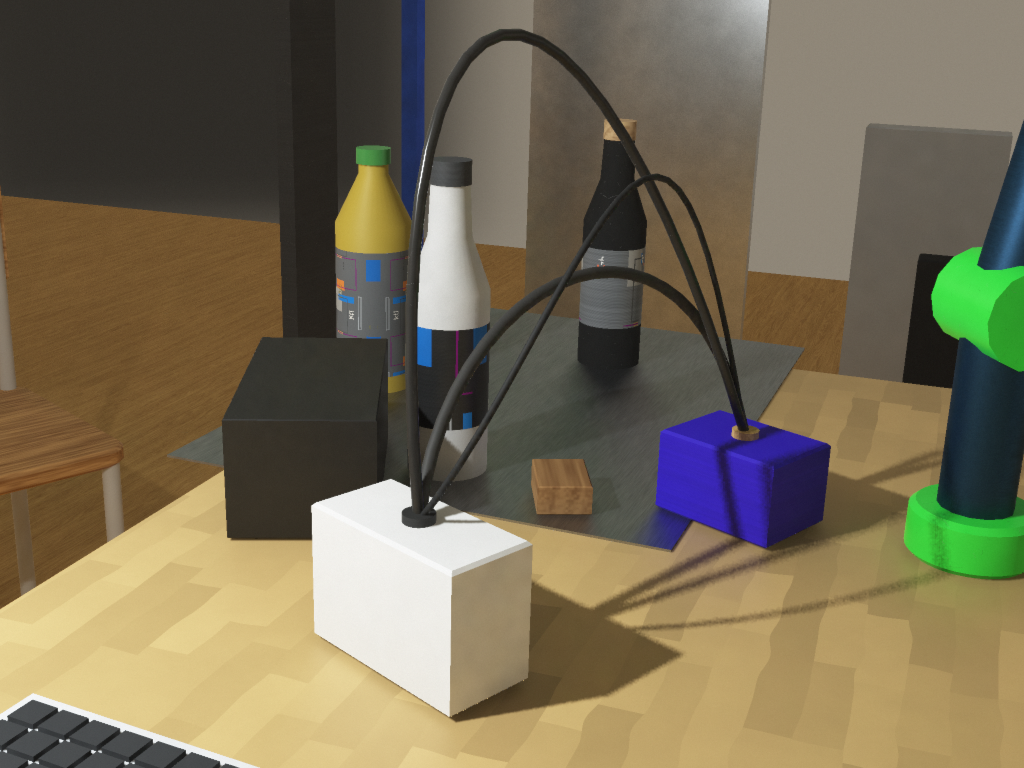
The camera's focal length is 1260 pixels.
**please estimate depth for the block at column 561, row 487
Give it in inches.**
~34.1 in.

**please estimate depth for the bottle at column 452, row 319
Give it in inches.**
~35.0 in.

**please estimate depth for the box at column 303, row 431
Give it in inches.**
~31.6 in.

